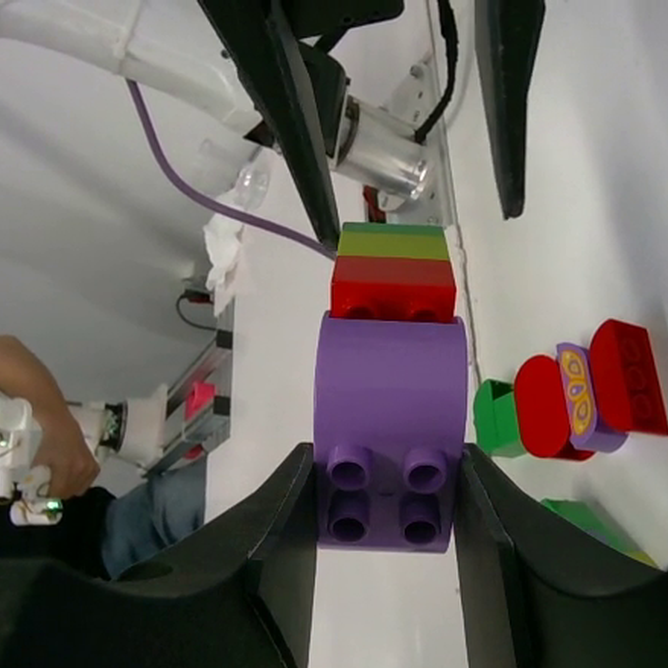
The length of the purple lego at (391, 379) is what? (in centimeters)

Around 5.1 cm long.

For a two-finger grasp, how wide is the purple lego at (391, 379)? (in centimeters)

Maybe 3.1 cm.

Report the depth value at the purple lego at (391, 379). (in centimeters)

Estimated at 12.3 cm.

